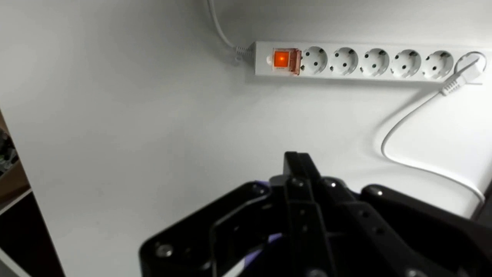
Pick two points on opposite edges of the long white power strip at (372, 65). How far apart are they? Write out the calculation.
Actual size ~ 4.8 cm
Edges: (372, 79), (373, 44)
Apparent size = sqrt((373 - 372)**2 + (79 - 44)**2) = 35 px
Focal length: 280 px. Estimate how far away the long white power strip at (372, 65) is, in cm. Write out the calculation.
Depth = focal length * actual size / apparent size = 280 * 4.8 / 35 = 38.4 cm
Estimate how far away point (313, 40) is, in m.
0.425
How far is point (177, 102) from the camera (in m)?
0.485
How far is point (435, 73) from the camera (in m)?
0.410
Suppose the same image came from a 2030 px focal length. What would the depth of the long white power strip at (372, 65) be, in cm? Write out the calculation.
Depth = focal length * actual size / apparent size = 2030 * 4.8 / 35 = 278.4 cm
